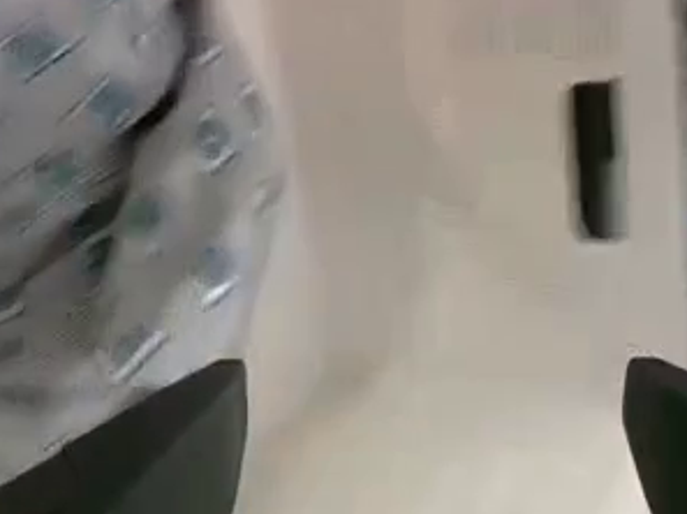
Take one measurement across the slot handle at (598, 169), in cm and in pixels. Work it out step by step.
True span ≈ 7.7 cm
Endpoints: (592, 83), (603, 240)
Span in pixels = sqrt((603 - 592)^2 + (240 - 83)^2) = 157 px
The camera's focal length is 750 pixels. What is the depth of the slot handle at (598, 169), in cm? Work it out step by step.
Distance = focal length * true span / span in pixels = 750 * 7.7 / 157 = 36.8 cm
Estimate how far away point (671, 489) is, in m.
0.094
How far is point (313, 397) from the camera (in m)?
0.448
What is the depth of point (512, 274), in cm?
40.3
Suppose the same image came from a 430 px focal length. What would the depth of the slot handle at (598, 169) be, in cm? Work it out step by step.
Distance = focal length * true span / span in pixels = 430 * 7.7 / 157 = 21.1 cm
